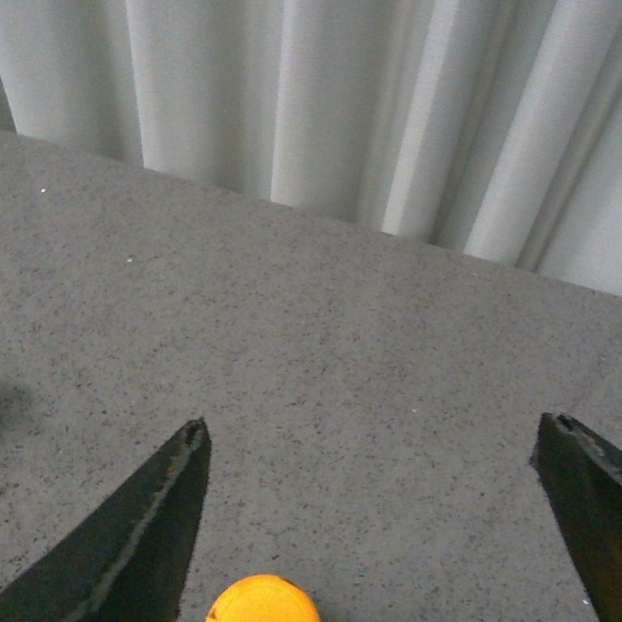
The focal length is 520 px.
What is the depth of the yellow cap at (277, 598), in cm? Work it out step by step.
Physical span: about 3.2 cm
Edges: (217, 598), (311, 598)
Span in pixels = 311 - 217 = 94 px
Distance = focal length * physical span / span in pixels = 520 * 3.2 / 94 = 17.7 cm
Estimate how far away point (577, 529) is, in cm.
8.6
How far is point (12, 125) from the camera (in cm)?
58.8
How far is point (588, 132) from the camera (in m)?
0.421
